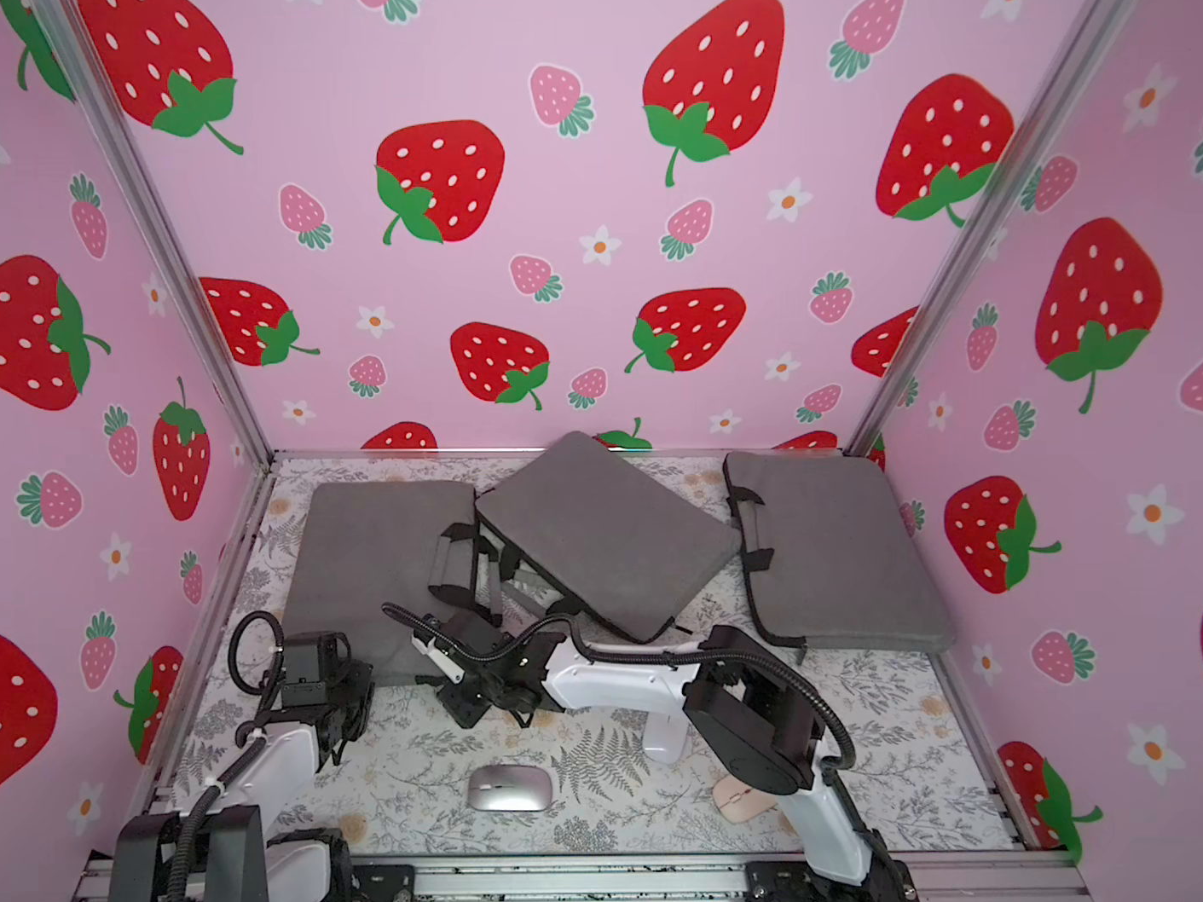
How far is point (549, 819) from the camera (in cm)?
81.7
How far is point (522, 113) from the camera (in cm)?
81.7
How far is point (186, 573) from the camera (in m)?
1.009
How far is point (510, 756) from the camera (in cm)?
86.7
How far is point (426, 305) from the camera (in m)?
1.032
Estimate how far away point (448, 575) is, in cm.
102.1
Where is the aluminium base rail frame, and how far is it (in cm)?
(468, 901), 76.8 cm
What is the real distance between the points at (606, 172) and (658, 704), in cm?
72.3
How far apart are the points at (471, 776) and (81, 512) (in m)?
0.600
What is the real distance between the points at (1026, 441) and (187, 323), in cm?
125.6
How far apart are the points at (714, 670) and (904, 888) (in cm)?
47.0
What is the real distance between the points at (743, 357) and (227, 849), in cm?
103.0
